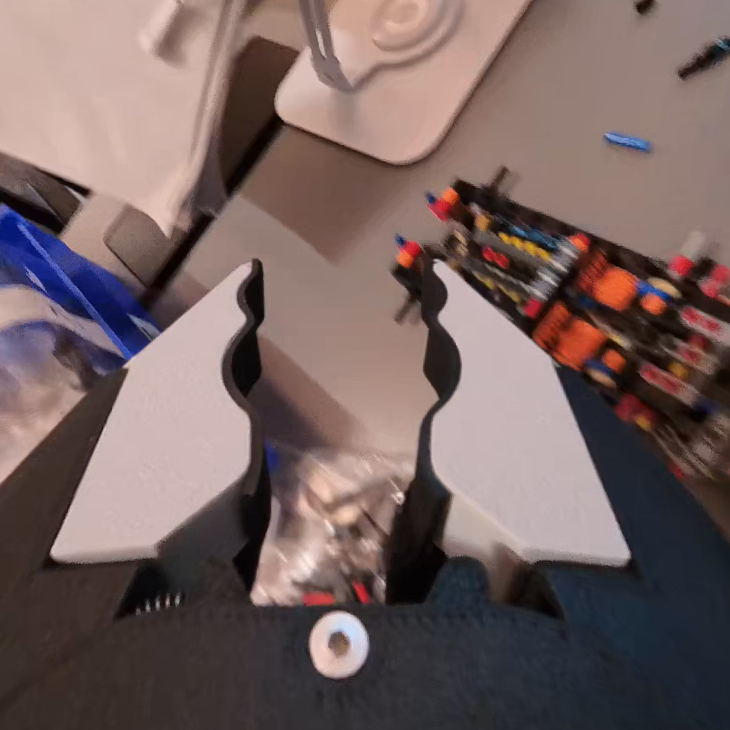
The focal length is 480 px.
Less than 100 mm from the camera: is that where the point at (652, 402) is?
No.
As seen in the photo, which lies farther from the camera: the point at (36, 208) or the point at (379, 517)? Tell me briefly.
The more distant is the point at (36, 208).
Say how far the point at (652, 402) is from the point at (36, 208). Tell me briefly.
I get 2098 mm.
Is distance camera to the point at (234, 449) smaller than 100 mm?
Yes.
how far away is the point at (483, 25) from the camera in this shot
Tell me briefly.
Maybe 330 mm.
